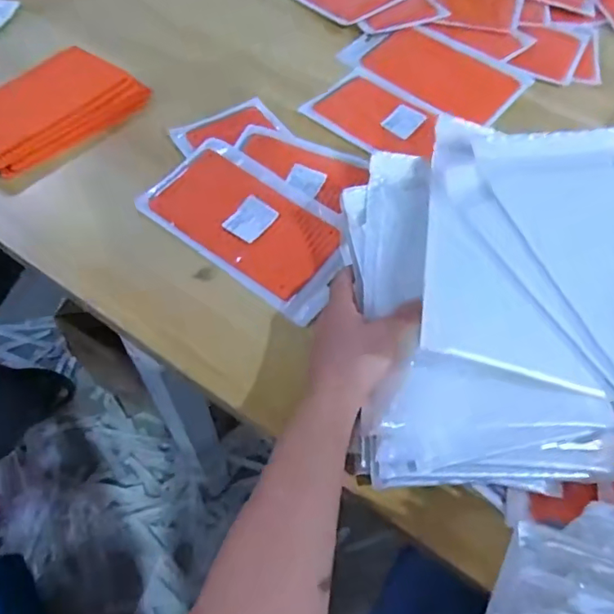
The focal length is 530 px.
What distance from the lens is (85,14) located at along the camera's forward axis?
0.73 metres

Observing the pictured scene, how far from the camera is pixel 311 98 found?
2.253ft

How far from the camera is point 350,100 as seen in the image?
2.234 ft

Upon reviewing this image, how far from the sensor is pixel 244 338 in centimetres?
49.7

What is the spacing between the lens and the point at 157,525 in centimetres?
104.8

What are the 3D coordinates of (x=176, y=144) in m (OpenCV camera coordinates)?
(-0.153, -0.190, 0.621)

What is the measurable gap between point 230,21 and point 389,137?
0.31 m

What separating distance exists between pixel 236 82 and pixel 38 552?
89.5 centimetres

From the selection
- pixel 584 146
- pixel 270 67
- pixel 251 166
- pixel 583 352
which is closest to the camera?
pixel 583 352

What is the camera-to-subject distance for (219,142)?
60.3 centimetres

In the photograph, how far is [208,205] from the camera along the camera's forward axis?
0.56 m

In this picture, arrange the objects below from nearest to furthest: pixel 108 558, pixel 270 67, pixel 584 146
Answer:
pixel 584 146, pixel 270 67, pixel 108 558

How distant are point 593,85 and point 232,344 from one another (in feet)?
2.01

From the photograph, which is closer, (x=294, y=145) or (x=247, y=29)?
(x=294, y=145)

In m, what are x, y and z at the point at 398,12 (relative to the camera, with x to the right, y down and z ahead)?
(0.131, -0.421, 0.757)

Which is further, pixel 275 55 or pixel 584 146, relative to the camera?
pixel 275 55

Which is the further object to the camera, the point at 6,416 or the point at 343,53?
the point at 6,416

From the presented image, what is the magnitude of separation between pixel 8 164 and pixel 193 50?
0.961 ft

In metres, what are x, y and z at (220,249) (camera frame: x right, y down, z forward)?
(-0.088, -0.059, 0.539)

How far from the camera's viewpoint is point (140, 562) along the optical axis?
1016mm

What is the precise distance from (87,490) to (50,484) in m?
0.08

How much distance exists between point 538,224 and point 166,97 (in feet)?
1.55

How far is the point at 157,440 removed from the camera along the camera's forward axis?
3.638 ft
